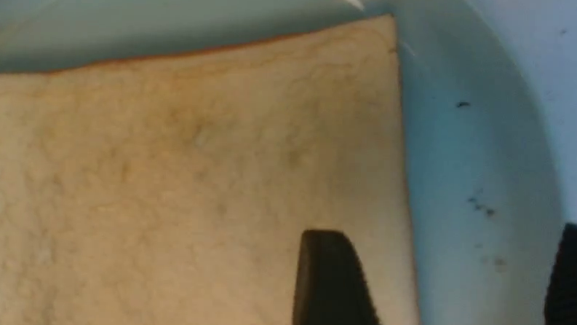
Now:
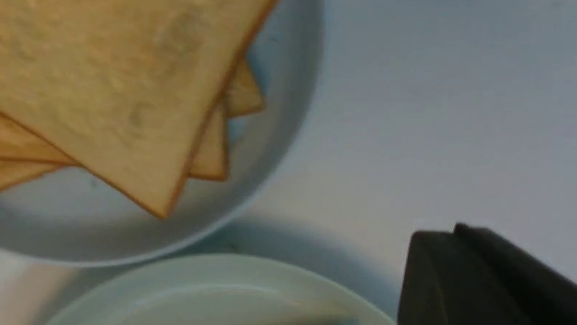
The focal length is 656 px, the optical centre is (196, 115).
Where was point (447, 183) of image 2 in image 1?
out of view
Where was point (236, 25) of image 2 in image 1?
out of view
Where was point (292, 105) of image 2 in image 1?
out of view
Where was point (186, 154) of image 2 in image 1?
out of view
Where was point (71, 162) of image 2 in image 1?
out of view
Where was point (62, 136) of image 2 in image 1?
out of view
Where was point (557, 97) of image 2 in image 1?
out of view
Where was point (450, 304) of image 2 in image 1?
on the gripper
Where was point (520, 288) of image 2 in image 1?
on the gripper
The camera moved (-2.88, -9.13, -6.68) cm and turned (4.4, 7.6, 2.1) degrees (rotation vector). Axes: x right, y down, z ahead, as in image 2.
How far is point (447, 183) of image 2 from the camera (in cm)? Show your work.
In image 1: out of view, so can't triangulate
Estimated depth ≈ 26.4 cm
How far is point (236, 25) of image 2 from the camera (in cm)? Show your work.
In image 1: out of view, so can't triangulate
Estimated depth ≈ 22.0 cm
